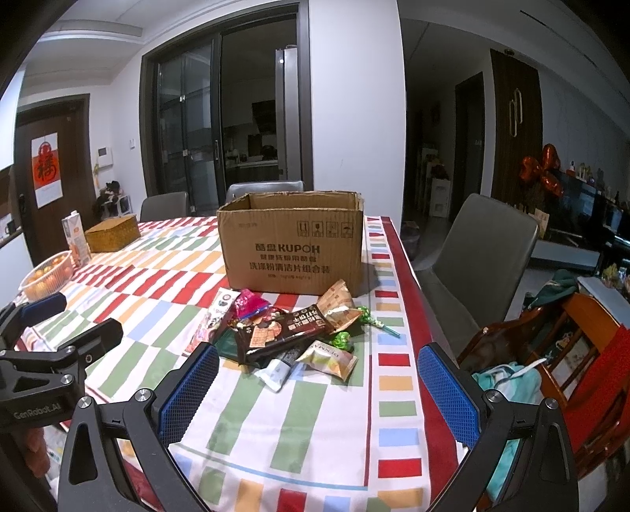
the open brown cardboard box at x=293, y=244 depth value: 36.7 centimeters
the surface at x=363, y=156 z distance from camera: 139.7 centimeters
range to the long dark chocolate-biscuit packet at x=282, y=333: 28.8 centimeters
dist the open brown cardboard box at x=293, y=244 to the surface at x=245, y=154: 404.4 centimeters
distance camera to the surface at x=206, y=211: 191.3 centimeters
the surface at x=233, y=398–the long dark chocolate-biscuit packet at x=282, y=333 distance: 10.0 centimeters
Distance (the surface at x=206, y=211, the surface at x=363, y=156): 137.8 centimeters
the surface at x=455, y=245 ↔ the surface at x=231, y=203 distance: 75.7 centimeters
